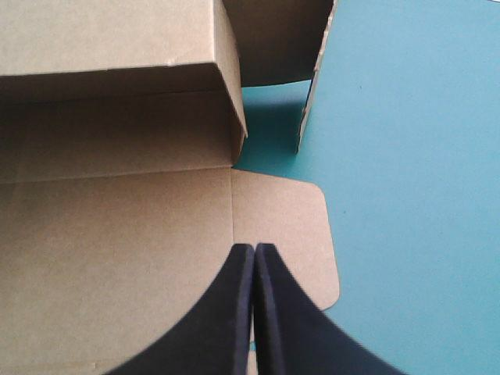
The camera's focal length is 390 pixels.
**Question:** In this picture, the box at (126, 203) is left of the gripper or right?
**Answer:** left

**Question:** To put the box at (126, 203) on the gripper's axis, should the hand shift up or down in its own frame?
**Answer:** down

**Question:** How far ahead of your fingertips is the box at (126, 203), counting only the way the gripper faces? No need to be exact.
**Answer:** around 10 in

